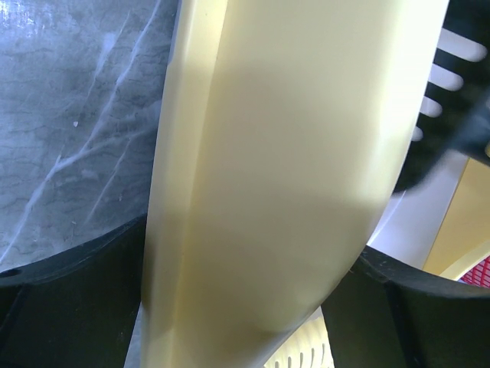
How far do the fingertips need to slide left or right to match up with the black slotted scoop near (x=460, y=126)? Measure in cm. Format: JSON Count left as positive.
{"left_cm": -10.9}
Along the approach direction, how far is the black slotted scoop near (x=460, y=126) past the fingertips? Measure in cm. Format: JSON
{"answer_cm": 3.2}
